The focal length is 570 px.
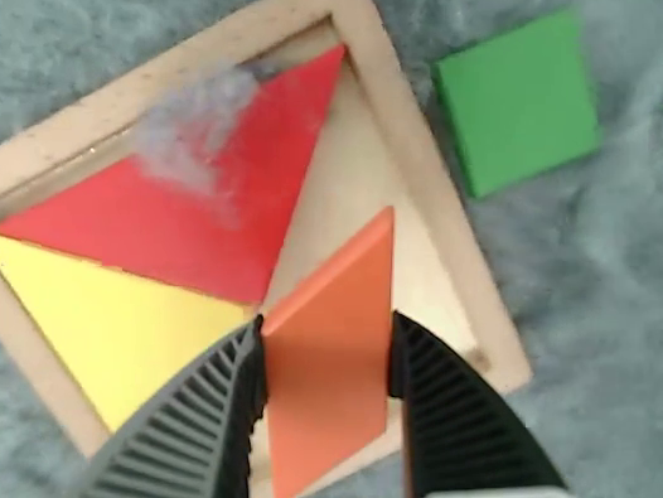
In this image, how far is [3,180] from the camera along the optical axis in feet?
0.447

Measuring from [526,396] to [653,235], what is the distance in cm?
5.4

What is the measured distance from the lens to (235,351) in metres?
0.112

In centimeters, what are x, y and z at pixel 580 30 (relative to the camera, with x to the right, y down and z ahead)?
(5.8, -5.1, 13.5)

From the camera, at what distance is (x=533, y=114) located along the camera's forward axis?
0.136 m

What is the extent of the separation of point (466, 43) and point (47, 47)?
0.327 ft

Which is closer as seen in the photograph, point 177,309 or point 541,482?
point 541,482

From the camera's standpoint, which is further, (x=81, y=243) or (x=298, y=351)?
(x=81, y=243)

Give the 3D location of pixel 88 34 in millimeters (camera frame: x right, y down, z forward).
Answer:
(-57, -51, 138)

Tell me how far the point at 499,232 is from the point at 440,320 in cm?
2.8

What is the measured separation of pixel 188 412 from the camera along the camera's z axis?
9.5cm

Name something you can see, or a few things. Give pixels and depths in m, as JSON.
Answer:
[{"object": "tray", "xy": [426, 178], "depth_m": 0.137}]

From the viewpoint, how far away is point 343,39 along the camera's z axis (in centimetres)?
13.2

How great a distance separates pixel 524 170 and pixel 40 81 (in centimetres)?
11.9

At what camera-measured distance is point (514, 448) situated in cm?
8.7

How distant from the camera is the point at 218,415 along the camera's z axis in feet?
0.311

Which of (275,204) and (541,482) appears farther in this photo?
(275,204)

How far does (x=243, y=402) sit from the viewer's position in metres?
0.101
